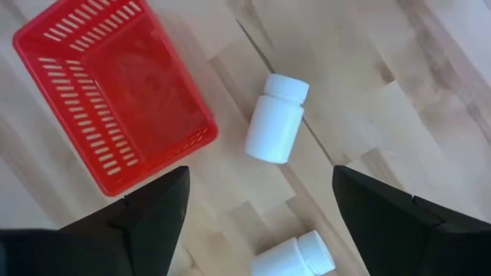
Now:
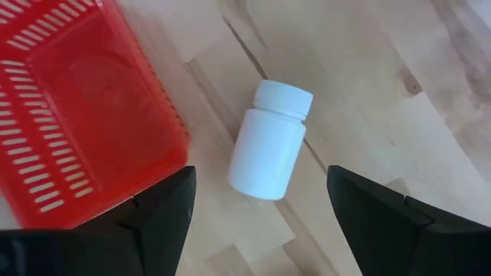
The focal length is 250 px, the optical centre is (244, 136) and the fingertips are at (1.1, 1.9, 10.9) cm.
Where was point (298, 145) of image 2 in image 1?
[297, 122]
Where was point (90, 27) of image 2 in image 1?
[134, 30]
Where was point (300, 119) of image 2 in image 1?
[299, 102]
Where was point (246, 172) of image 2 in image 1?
[259, 143]
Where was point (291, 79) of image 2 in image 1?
[293, 70]
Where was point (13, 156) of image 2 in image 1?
[84, 134]
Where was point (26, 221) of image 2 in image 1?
[99, 180]
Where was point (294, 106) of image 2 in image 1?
[295, 93]
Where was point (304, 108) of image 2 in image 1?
[302, 95]
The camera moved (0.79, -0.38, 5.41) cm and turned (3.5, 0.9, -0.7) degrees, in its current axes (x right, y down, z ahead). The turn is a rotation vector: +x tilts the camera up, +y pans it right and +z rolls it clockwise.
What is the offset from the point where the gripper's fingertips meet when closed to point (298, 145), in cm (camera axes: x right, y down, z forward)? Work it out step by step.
Same point in image 1: (297, 122)
Lens distortion: small
With the camera's turn undone = (297, 122) rotated by (-3.5, -0.9, 0.7) degrees = (293, 138)
Shift in y = 138 - 145 = -7 px, too small to triangulate
Estimated depth ≈ 14.8 cm
Right of the camera = (x - centre x) * depth / focal length = (298 - 244) * 14.8 / 250 = 3.2 cm
Down from the camera = (y - centre y) * depth / focal length = (145 - 136) * 14.8 / 250 = 0.5 cm
Offset = (right, down, depth) - fingertips = (3.2, 0.5, 14.8) - (1.1, 1.9, 10.9) = (2.1, -1.4, 3.9) cm
Is that point where the fingertips would close? no
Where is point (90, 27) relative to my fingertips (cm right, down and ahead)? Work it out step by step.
Same point in image 1: (134, 30)
Lens distortion: small
With the camera's turn undone = (134, 30) rotated by (-3.5, -0.9, 0.7) degrees = (133, 46)
Shift in x = 133 - 90 = 43 px
Pixels from centre = 133 - 244 = -111 px
Depth = (focal length * move right - pixels from centre * move ahead) / shift = (250 * 0.79 - (-111) * 5.41) / 43 = (197.5 - (-600.51)) / 43 = 798.01 / 43 = 18.6 cm
Right of the camera ≈ -11.6 cm
Down from the camera ≈ -8.2 cm
Offset = (right, down, depth) - fingertips = (-11.6, -8.2, 18.6) - (1.1, 1.9, 10.9) = (-12.7, -10.1, 7.7) cm
Is that point where the fingertips would close? no
